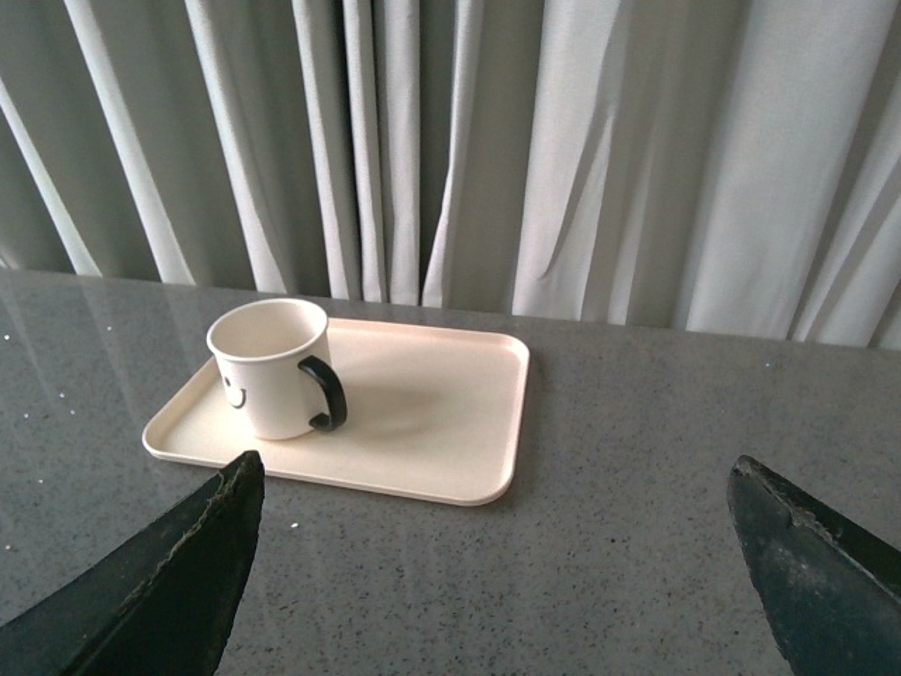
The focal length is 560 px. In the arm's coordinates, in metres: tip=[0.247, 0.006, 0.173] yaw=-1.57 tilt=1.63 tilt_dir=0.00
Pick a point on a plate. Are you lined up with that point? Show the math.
Plate: at (438, 409)
Where the gripper would land if it went straight down: below the picture
Gap right in the picture ≈ -0.024 m
Gap up in the picture ≈ 0.338 m
Picture right, in the arm's axes = (cos(yaw), sin(yaw)) = (cos(-1.57), sin(-1.57)) = (0.001, -1.000)
Picture up, in the arm's axes = (-sin(yaw), cos(yaw)) = (1.000, 0.001)
Move = gap right · picture right + gap up · picture up = -0.024 · (0.001, -1.000) + 0.338 · (1.000, 0.001) = (0.338, 0.024) m
Target = tip + move = (0.247, 0.006) + (0.338, 0.024) = (0.585, 0.030) m
Length of the move = √(0.338² + 0.024²) = 0.339 m
Lined up (within 0.02 m)? 0.339 ≥ 0.02, so no
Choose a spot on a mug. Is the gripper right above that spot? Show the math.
Mug: at (271, 366)
Where the gripper would land if it went straight down: below the picture
Gap right in the picture ≈ -0.145 m
Gap up in the picture ≈ 0.284 m
Picture right, in the arm's axes = (cos(yaw), sin(yaw)) = (cos(-1.57), sin(-1.57)) = (0.001, -1.000)
Picture up, in the arm's axes = (-sin(yaw), cos(yaw)) = (1.000, 0.001)
Move = gap right · picture right + gap up · picture up = -0.145 · (0.001, -1.000) + 0.284 · (1.000, 0.001) = (0.284, 0.145) m
Target = tip + move = (0.247, 0.006) + (0.284, 0.145) = (0.531, 0.151) m
Length of the move = √(0.284² + 0.145²) = 0.319 m
Lined up (within 0.02 m)? 0.319 ≥ 0.02, so no
